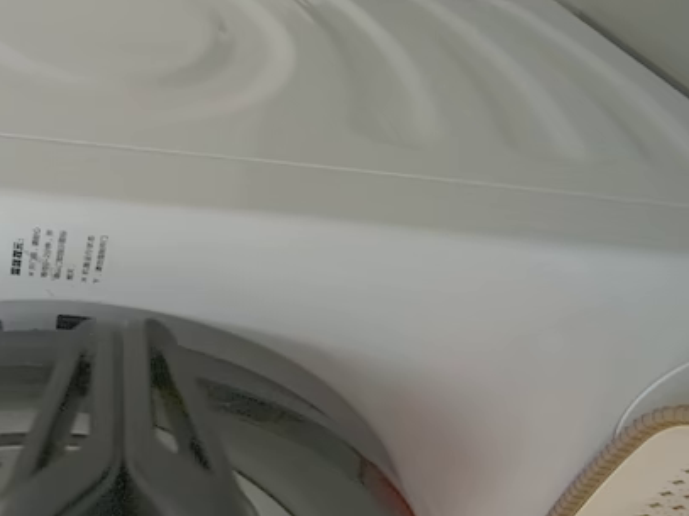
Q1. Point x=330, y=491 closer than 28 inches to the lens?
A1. Yep.

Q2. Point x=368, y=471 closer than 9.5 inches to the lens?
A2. Nope.

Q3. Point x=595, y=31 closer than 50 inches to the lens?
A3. Yep.

